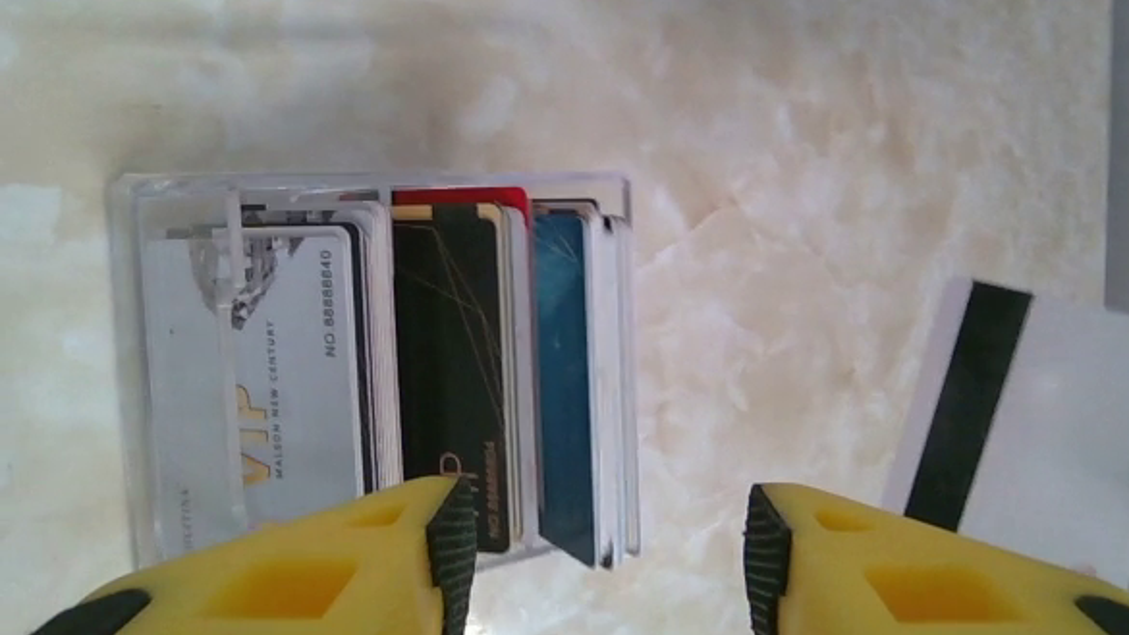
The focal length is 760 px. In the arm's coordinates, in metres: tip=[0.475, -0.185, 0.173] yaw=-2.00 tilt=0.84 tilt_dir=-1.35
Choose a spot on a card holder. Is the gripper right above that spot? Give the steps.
Card holder: pixel (224, 454)
Where the gripper would land: (294, 389)
Error right in the picture ≈ -0.010 m
Error up in the picture ≈ -0.018 m
Picture right, in the arm's axes = (cos(yaw), sin(yaw)) = (cos(-2.00), sin(-2.00)) = (-0.416, -0.909)
Picture up, in the arm's axes = (-sin(yaw), cos(yaw)) = (0.909, -0.416)
Move = error right × picture right + error up × picture up = -0.010 × (-0.416, -0.909) + (-0.018) × (0.909, -0.416) = (-0.012, 0.017) m
Target = tip + move = (0.475, -0.185) + (-0.012, 0.017) = (0.463, -0.168) m
Distance to move = √((-0.012)² + 0.017²) = 0.021 m
Lined up (within 0.02 m)? 0.021 ≥ 0.02, so no
